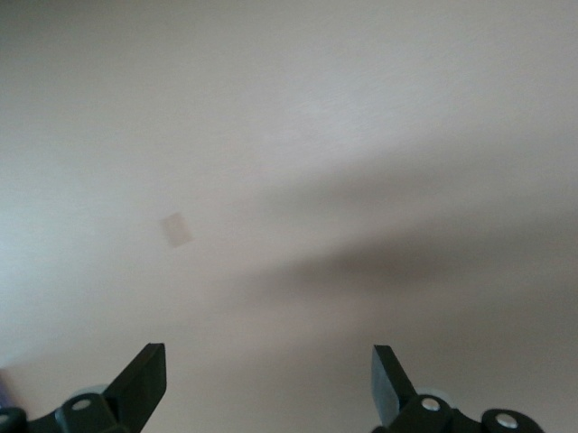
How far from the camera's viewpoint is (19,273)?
0.380 meters

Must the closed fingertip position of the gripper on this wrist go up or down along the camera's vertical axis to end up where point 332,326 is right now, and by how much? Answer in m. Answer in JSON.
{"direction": "down", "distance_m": 0.036}

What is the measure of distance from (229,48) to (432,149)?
0.183 metres

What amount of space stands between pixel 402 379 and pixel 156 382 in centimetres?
9.6

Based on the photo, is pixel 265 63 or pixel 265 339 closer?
pixel 265 63

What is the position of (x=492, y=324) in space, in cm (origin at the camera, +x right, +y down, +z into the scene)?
(17.1, 8.8, 29.5)

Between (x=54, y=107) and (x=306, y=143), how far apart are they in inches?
9.58

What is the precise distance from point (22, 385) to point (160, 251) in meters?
0.267

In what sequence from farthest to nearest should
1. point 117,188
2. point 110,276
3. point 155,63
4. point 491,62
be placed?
point 110,276, point 117,188, point 155,63, point 491,62

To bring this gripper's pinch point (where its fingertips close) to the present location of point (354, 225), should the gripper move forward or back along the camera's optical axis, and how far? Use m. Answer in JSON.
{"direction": "forward", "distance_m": 0.135}

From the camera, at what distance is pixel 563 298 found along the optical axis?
0.920 ft

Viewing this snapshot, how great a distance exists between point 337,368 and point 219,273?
144 millimetres

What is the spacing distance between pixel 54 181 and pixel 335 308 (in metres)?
0.302

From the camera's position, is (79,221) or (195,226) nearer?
(195,226)

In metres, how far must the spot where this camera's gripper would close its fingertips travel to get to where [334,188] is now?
0.165

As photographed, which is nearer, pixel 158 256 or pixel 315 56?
pixel 315 56

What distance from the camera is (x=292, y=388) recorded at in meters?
0.346

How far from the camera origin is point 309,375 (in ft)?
1.114

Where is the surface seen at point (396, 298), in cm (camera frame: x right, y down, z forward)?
(9.1, 6.8, 30.6)

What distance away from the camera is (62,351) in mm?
393

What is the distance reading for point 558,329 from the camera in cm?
28.6

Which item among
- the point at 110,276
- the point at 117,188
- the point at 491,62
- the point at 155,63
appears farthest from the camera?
the point at 110,276

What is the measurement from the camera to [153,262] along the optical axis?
0.345 m

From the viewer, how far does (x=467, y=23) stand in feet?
0.826

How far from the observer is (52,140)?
1.102 ft

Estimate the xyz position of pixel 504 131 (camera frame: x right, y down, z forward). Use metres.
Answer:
(0.161, -0.068, 0.262)

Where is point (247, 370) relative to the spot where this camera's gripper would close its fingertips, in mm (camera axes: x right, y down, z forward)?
(-34, 89, 187)
